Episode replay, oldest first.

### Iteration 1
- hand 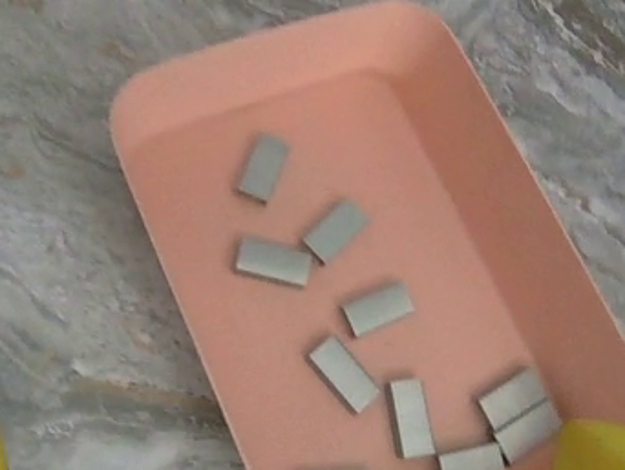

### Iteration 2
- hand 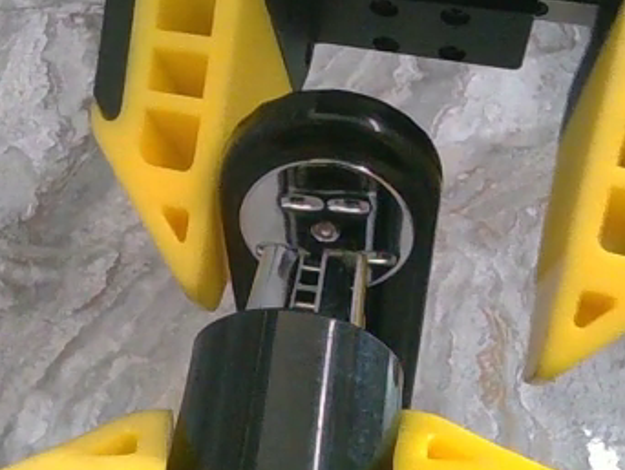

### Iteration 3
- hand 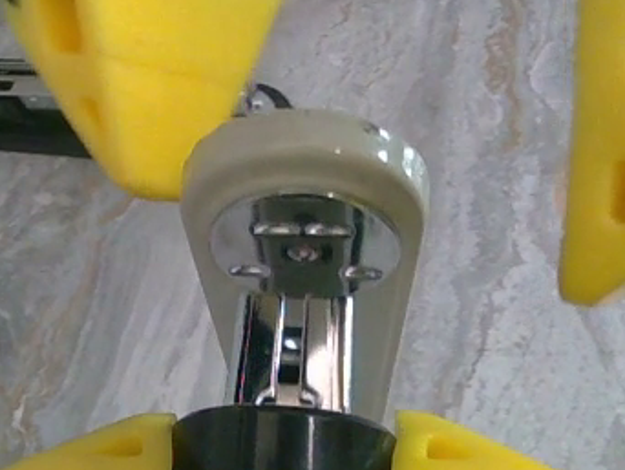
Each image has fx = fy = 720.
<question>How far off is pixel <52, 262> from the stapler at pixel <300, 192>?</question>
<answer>20.8 centimetres</answer>
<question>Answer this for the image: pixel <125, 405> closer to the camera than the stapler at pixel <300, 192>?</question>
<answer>No</answer>
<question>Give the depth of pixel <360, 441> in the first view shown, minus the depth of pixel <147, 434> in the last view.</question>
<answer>17.3 centimetres</answer>
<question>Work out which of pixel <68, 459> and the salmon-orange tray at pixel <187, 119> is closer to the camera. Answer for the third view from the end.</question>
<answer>Pixel <68, 459></answer>
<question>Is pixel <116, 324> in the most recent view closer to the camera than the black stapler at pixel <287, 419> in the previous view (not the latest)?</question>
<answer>No</answer>
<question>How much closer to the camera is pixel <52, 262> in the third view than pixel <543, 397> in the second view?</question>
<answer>4.6 centimetres</answer>
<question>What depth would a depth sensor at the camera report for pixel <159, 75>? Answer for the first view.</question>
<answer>23.0 centimetres</answer>
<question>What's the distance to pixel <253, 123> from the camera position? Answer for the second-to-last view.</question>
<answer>11.0 centimetres</answer>
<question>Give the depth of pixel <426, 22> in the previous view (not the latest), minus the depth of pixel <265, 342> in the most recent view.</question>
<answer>7.1 centimetres</answer>
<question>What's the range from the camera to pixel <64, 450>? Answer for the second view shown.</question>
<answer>7.7 centimetres</answer>
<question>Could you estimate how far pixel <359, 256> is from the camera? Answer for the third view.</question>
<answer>9.9 centimetres</answer>
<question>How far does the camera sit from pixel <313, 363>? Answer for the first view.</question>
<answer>25.4 centimetres</answer>
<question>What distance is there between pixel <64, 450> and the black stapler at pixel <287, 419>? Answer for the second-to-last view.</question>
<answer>2.4 centimetres</answer>
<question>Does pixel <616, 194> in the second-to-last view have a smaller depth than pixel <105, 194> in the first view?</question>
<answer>Yes</answer>
